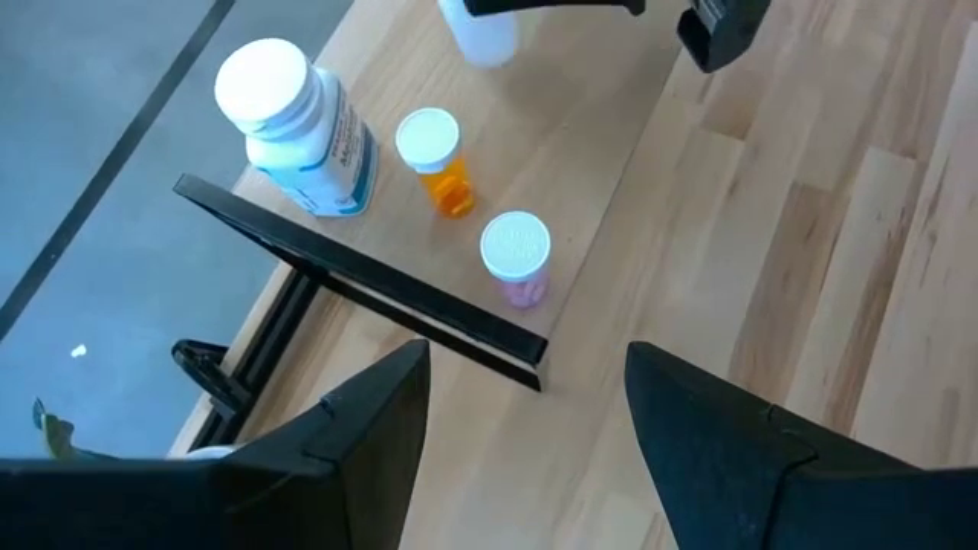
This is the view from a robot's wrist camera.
### what's the x/y/z offset of the white bottle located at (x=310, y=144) from the fingertips in millimetres? camera axes: x right, y up, z backward
(-86, 75, -96)

### Assuming camera axes x right, y up, z backward, what's the position vector of the orange vial with respect to the gripper fingertips, in millimetres?
(-36, 78, -92)

